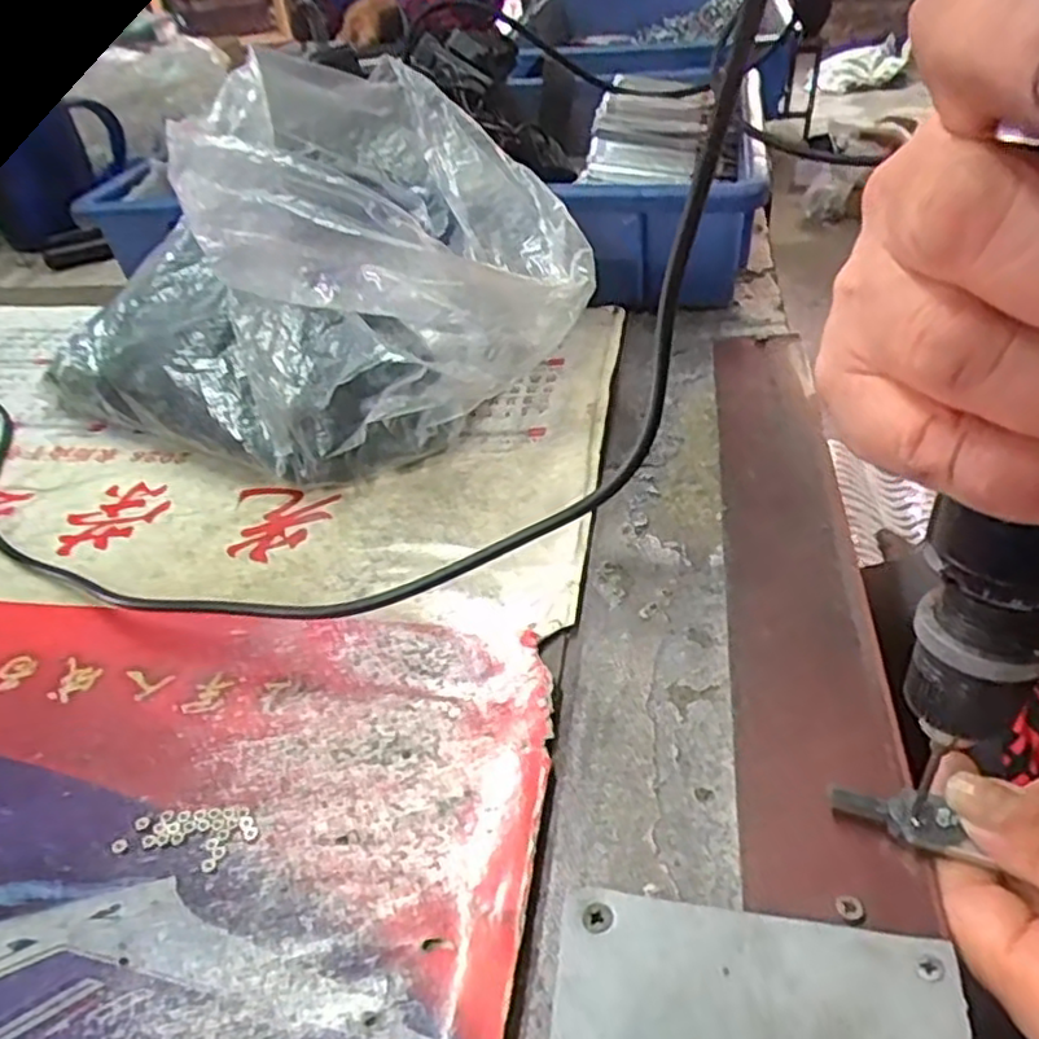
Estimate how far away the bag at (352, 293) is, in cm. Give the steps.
Edge pixels: (429, 80), (240, 465)
Actual span ≈ 22.7 cm
Span in pixels = √((429 − 240)² + (465 − 80)²) = 429 px
Focal length ≈ 820 px
Depth = focal length × actual span ÷ span in pixels = 820 × 22.7 ÷ 429 = 43.4 cm
